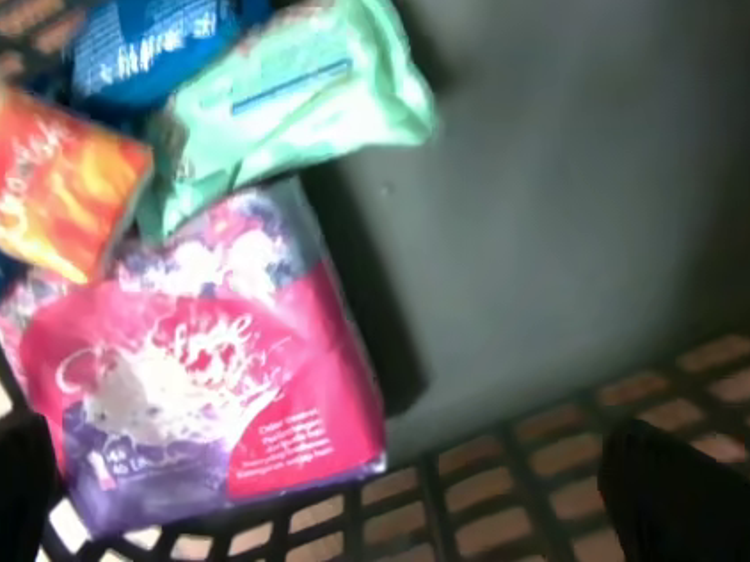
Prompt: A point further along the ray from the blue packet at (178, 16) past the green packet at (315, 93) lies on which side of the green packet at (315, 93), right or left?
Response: right

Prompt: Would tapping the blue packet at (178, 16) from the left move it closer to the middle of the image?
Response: yes

